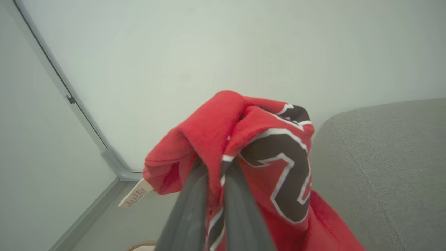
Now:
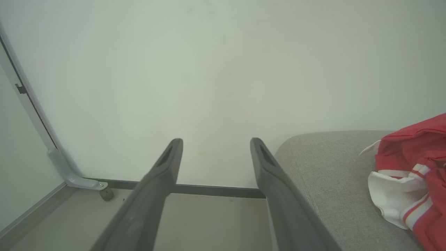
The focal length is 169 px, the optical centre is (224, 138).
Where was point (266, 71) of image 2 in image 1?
[301, 48]
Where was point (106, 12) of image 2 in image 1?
[136, 15]
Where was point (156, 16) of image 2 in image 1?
[183, 10]
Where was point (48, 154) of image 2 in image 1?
[101, 154]
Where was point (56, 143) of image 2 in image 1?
[106, 144]
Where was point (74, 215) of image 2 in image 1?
[129, 205]
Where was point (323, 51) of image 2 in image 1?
[364, 18]
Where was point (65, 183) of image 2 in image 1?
[118, 178]
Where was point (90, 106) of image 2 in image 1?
[131, 107]
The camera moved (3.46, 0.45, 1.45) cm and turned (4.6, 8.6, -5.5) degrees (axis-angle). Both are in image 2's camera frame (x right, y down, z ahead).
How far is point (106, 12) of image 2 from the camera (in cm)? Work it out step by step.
Same point in image 1: (136, 15)
Lens distortion: too large to triangulate
Depth ≈ 43.4 cm
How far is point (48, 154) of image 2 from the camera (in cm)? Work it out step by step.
Same point in image 1: (101, 154)
Lens distortion: too large to triangulate
Depth ≈ 65.5 cm
